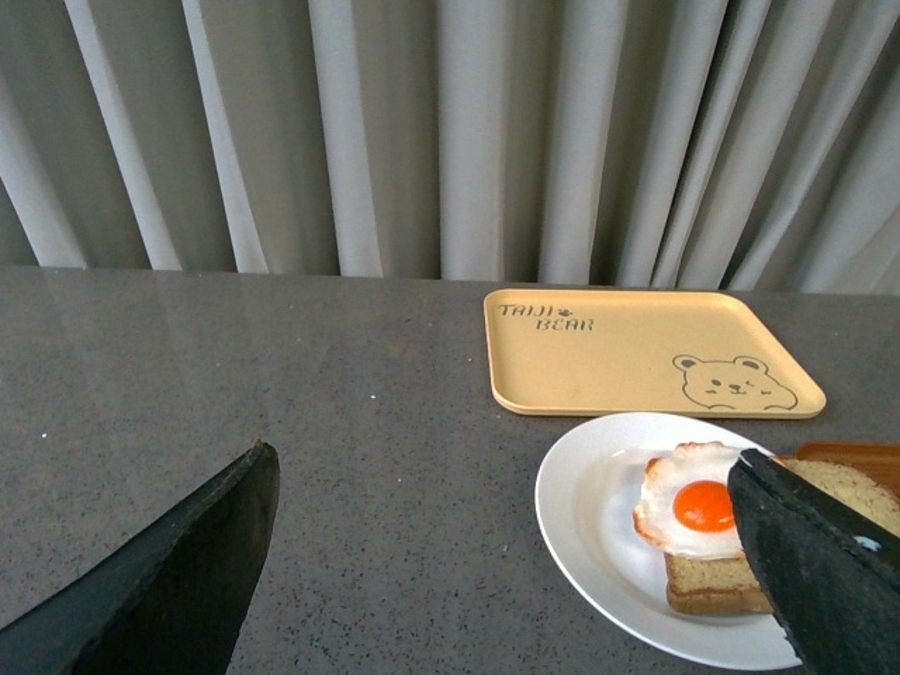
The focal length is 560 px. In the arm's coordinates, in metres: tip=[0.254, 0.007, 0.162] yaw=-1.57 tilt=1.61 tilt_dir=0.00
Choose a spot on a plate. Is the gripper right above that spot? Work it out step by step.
Plate: at (591, 506)
Spot straight below the gripper: below the image
Error right in the image ≈ 0.098 m
Error up in the image ≈ 0.214 m
Image right, in the arm's axes = (cos(yaw), sin(yaw)) = (cos(-1.57), sin(-1.57)) = (0.001, -1.000)
Image up, in the arm's axes = (-sin(yaw), cos(yaw)) = (1.000, 0.001)
Move = error right · image right + error up · image up = 0.098 · (0.001, -1.000) + 0.214 · (1.000, 0.001) = (0.214, -0.098) m
Goal = tip + move = (0.254, 0.007) + (0.214, -0.098) = (0.468, -0.091) m
Distance to move = √(0.214² + (-0.098)²) = 0.235 m
Lined up (within 0.02 m)? 0.235 ≥ 0.02, so no
